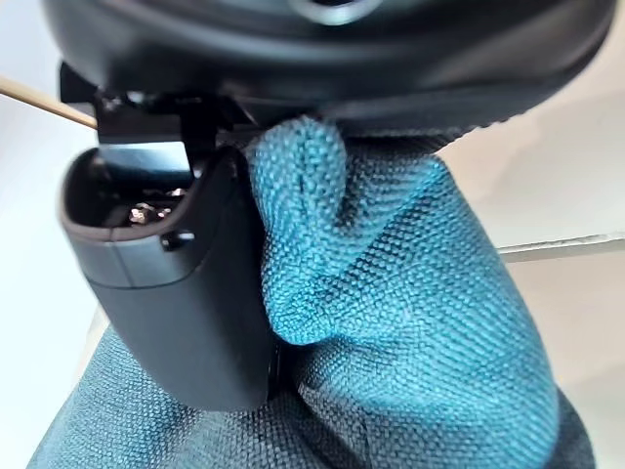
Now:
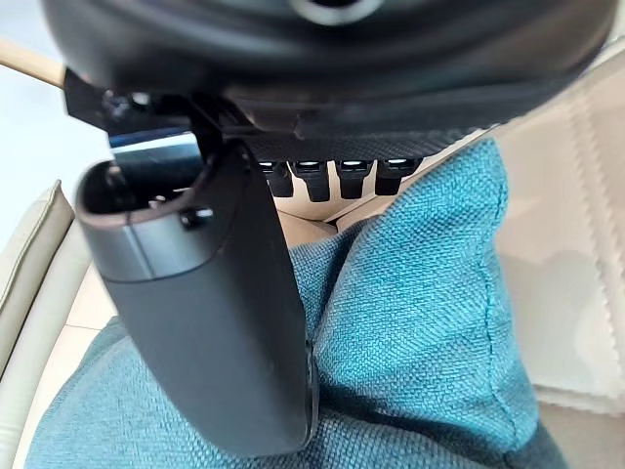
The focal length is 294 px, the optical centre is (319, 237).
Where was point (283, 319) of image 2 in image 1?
on the gripper
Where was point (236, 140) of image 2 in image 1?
on the gripper
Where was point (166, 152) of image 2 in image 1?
moved
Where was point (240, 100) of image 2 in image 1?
on the gripper
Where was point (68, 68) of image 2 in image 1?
on the gripper
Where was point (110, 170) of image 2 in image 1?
on the gripper
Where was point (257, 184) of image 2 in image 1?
on the gripper
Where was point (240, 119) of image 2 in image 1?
on the gripper
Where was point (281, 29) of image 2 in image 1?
on the gripper
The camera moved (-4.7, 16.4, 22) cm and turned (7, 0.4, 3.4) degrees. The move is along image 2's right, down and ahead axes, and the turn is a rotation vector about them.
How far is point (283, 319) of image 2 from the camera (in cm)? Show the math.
Same point in image 1: it moves with the camera, so can't triangulate
Depth by eye ≈ 6.5 cm
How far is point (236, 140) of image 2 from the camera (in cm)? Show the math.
Same point in image 1: it moves with the camera, so can't triangulate
Depth by eye ≈ 6.2 cm
